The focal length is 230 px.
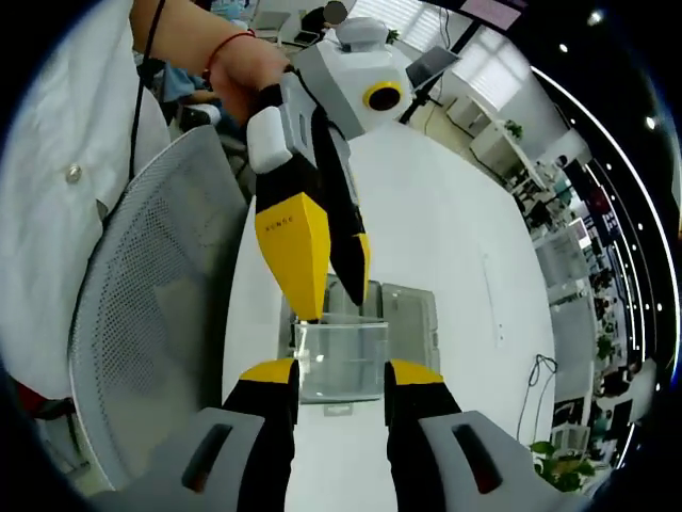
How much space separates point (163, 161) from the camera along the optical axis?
152 mm

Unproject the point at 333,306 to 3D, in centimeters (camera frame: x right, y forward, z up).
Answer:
(-1.2, 31.3, -6.4)

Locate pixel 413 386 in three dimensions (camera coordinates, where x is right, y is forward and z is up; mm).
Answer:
(29, 77, -50)

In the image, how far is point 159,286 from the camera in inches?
7.18

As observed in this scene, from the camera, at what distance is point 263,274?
0.295 meters

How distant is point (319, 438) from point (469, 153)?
4.036m

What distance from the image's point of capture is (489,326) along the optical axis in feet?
1.441

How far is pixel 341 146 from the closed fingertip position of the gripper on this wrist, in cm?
15.4

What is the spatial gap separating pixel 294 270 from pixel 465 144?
4238mm

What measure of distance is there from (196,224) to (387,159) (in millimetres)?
465

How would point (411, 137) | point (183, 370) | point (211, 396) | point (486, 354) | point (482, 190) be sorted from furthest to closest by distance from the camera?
point (482, 190), point (411, 137), point (486, 354), point (211, 396), point (183, 370)

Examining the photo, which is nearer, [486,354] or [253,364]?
[253,364]

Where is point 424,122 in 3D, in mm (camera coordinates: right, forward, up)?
(1233, 2733, 2065)

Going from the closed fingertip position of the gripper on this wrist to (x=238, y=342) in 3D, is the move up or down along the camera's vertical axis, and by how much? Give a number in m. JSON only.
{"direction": "down", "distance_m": 0.040}

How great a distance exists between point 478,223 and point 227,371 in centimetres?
72.0

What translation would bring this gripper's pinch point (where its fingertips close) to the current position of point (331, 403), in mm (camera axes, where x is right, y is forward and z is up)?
(-15, 95, -101)

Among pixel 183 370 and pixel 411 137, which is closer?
pixel 183 370

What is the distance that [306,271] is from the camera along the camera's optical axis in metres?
0.083

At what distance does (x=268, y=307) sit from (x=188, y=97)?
35.31 inches

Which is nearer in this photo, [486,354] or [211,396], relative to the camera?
[211,396]

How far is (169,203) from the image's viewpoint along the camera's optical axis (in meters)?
0.180

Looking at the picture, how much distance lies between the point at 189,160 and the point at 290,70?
155mm

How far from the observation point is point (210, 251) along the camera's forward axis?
0.266m

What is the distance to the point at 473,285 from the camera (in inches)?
18.38

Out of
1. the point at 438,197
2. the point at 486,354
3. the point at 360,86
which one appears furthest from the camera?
the point at 438,197

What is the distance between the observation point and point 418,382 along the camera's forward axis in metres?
0.079

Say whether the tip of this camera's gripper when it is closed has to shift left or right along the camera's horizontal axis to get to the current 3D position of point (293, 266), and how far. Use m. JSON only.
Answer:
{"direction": "left", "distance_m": 0.022}
